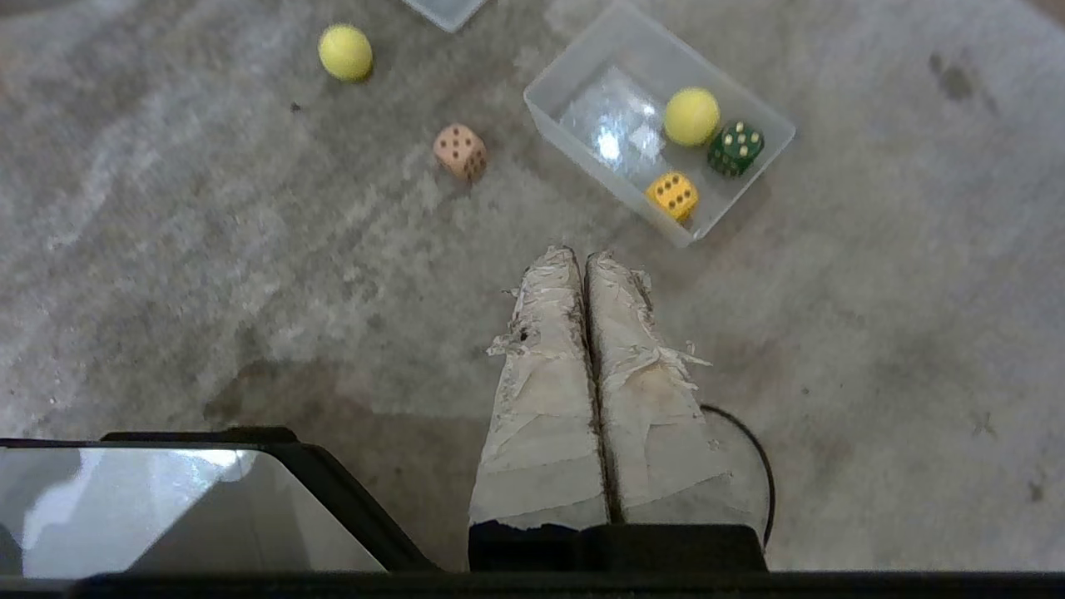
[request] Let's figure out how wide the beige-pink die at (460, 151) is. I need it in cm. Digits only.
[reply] 6.7
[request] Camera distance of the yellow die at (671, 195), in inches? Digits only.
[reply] 24.2
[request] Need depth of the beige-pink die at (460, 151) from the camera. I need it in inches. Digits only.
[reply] 25.4
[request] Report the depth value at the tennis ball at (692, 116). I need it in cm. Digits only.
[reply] 62.6
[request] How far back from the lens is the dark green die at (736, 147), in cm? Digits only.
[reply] 62.2
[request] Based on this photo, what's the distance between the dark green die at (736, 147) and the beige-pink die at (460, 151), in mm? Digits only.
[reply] 326
